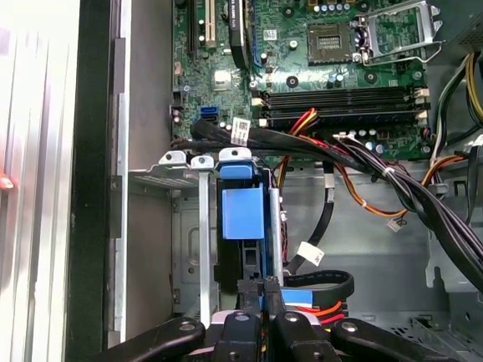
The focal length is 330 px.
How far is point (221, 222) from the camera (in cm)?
17.5
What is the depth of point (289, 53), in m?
0.327
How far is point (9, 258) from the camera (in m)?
0.347
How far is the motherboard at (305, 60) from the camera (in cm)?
31.9
